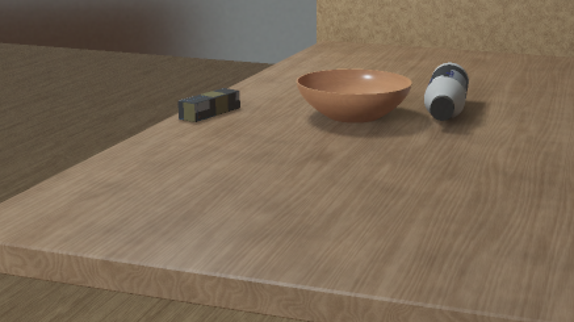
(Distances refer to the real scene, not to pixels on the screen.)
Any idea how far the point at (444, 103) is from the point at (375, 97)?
8.8 cm
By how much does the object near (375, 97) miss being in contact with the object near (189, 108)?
8.4 cm
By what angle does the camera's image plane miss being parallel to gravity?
18°
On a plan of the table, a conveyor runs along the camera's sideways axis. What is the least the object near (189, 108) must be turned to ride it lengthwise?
54°
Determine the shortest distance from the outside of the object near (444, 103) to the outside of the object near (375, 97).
2.0 cm
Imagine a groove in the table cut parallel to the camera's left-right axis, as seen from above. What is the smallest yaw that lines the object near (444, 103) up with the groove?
76°
